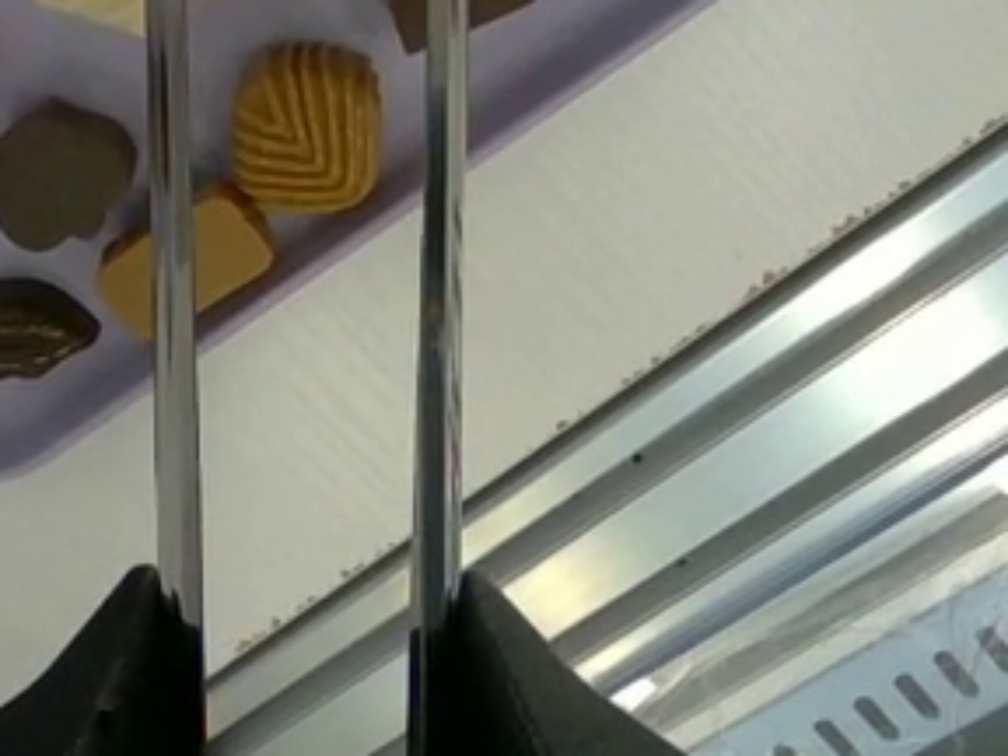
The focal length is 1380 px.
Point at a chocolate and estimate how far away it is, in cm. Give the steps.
Pixel: (306, 117)
Edge pixels: (308, 40), (308, 211)
Size in the image = 211 - 40 = 171 px
Real size: about 2.9 cm
Depth = focal length * real size / size in the image = 1380 * 2.9 / 171 = 23.4 cm
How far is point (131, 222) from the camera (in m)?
0.261
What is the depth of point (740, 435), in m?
0.294
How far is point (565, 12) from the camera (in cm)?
24.4
